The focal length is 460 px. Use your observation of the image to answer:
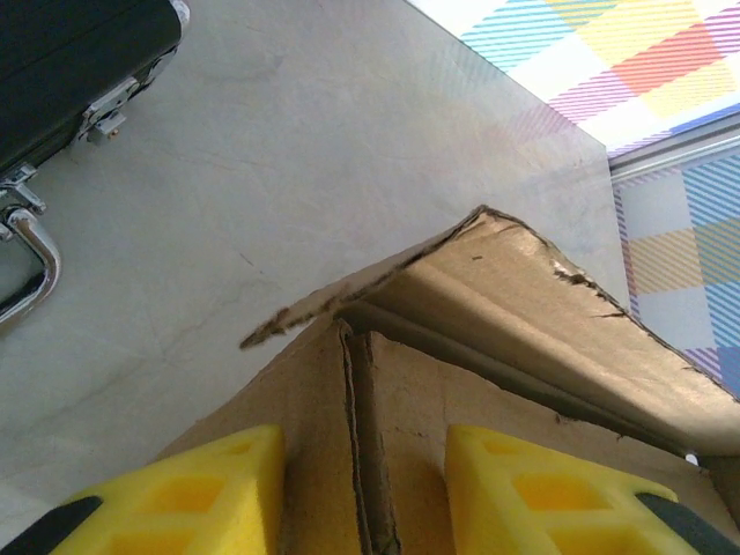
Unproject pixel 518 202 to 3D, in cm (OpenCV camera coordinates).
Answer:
(16.1, -7.9, 47.0)

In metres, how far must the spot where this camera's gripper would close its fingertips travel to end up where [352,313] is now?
0.031

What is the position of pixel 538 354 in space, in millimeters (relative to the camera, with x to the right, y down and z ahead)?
(53, 23, 138)

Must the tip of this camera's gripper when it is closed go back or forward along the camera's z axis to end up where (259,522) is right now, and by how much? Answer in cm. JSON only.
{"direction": "back", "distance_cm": 2.2}

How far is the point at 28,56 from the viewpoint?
0.461ft

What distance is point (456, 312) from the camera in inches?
4.48

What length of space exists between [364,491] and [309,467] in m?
0.012

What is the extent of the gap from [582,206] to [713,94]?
8.36 inches

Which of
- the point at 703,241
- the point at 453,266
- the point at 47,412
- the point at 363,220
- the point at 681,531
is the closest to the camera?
the point at 681,531

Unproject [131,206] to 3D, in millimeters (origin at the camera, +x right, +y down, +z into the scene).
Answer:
(-111, -35, 215)

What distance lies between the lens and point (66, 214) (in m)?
0.197

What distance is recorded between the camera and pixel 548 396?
161 mm

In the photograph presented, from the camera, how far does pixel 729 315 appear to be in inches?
24.12

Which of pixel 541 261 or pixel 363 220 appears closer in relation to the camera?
pixel 541 261

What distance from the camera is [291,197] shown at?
27.9cm

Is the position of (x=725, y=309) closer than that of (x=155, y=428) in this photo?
No

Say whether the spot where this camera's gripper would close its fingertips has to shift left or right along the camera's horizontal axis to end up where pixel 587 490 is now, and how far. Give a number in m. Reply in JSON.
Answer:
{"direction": "right", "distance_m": 0.032}

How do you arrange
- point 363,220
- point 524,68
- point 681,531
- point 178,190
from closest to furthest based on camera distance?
1. point 681,531
2. point 178,190
3. point 363,220
4. point 524,68

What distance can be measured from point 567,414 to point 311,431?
0.121m

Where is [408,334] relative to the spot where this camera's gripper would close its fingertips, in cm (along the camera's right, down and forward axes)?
(1.1, -2.1, 2.5)

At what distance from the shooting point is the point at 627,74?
1.696 feet

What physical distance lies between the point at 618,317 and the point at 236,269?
0.607ft

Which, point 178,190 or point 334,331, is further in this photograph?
point 178,190

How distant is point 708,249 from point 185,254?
2.336ft

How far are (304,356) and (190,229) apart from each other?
15.2 centimetres

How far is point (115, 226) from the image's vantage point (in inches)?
8.22

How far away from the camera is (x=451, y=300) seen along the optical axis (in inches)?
4.29
